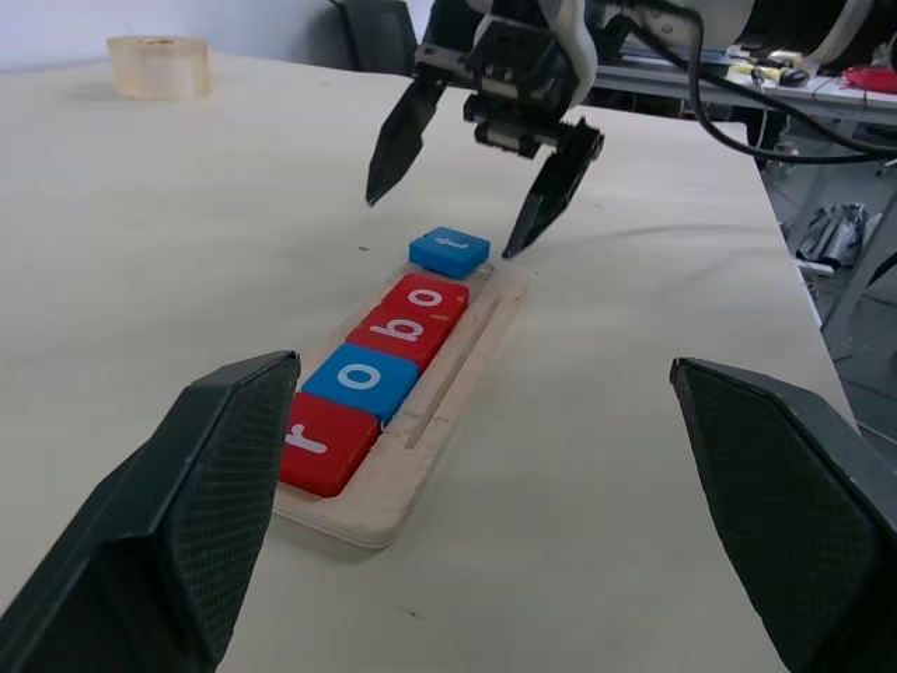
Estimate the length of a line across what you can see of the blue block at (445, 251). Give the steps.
Actual span ~ 3.9 cm
Edge pixels: (412, 241), (482, 262)
Span in pixels = sqrt((482 - 412)**2 + (262 - 241)**2) = 73 px
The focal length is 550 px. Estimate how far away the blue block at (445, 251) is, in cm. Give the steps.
Depth = focal length * actual span / span in pixels = 550 * 3.9 / 73 = 29.4 cm
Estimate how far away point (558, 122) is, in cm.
27.5
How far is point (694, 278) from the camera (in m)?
0.331
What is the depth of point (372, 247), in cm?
32.6
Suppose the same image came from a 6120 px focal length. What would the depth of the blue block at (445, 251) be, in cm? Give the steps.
Depth = focal length * actual span / span in pixels = 6120 * 3.9 / 73 = 327.0 cm
